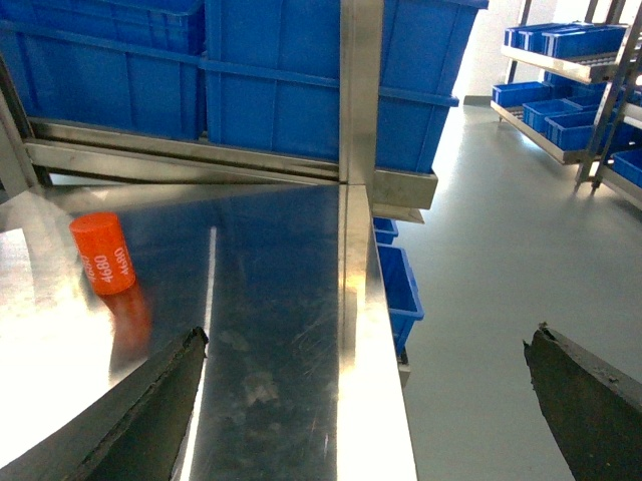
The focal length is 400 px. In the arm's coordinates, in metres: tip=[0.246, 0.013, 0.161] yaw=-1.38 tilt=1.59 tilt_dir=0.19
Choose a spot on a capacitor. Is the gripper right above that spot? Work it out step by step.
Capacitor: pixel (103, 253)
Where the gripper would land: below the image
Gap right in the image ~ -0.252 m
Gap up in the image ~ 0.292 m
Image right, in the arm's axes = (cos(yaw), sin(yaw)) = (cos(-1.38), sin(-1.38)) = (0.190, -0.982)
Image up, in the arm's axes = (-sin(yaw), cos(yaw)) = (0.982, 0.190)
Move = gap right * image right + gap up * image up = -0.252 * (0.190, -0.982) + 0.292 * (0.982, 0.190) = (0.239, 0.303) m
Goal = tip + move = (0.246, 0.013) + (0.239, 0.303) = (0.485, 0.316) m
Length of the move = sqrt(0.239**2 + 0.303**2) = 0.386 m
Lined up (within 0.02 m)? 0.386 >= 0.02, so no
